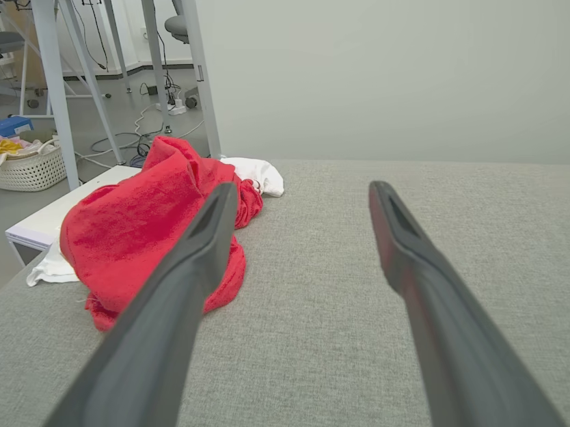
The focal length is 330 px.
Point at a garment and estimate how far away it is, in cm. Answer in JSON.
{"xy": [138, 229], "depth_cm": 24.9}
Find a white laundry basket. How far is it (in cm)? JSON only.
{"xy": [26, 164], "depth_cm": 116.4}
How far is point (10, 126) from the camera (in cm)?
135.9
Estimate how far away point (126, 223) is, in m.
0.243
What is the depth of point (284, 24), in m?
0.642
